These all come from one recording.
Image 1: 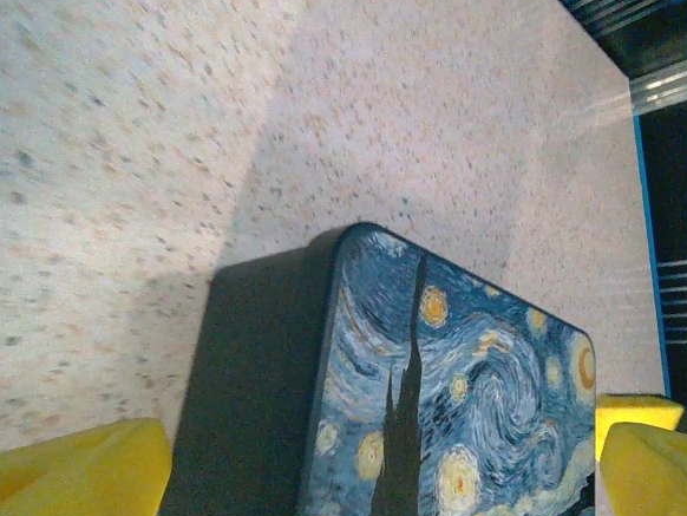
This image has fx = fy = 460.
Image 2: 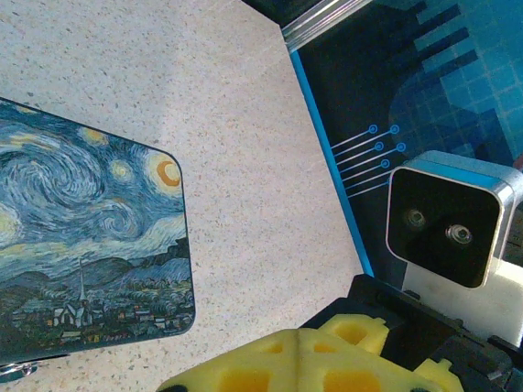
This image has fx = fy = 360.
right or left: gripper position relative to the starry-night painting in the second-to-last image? Left
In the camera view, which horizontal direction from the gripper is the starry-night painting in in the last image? Left
